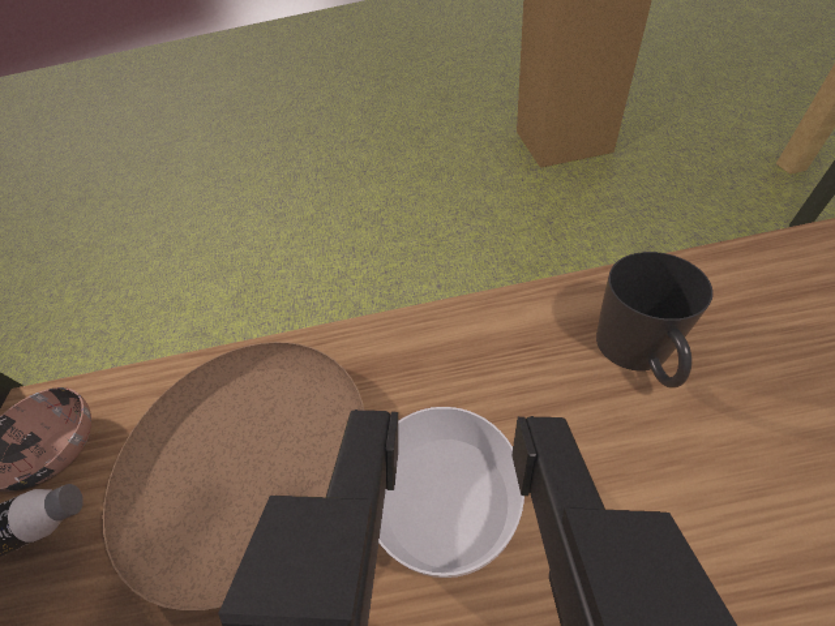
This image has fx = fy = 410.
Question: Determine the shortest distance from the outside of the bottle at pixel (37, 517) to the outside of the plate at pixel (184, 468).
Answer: approx. 38 mm

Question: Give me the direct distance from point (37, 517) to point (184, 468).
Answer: approx. 123 mm

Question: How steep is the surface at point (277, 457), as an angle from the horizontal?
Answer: approx. 0°

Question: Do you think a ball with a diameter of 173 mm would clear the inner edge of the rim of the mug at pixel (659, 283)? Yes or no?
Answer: no

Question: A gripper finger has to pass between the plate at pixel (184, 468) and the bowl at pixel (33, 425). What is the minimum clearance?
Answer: approx. 51 mm

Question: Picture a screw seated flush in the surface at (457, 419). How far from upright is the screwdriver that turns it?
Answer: approx. 84°

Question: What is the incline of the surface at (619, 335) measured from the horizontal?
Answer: approx. 86°

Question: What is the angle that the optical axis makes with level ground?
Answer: approx. 50°

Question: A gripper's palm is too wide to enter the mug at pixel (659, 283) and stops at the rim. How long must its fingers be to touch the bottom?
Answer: approx. 89 mm

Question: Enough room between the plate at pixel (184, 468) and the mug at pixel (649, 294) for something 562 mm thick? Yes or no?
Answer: no

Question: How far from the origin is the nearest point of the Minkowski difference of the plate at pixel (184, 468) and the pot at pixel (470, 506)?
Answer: approx. 12 mm

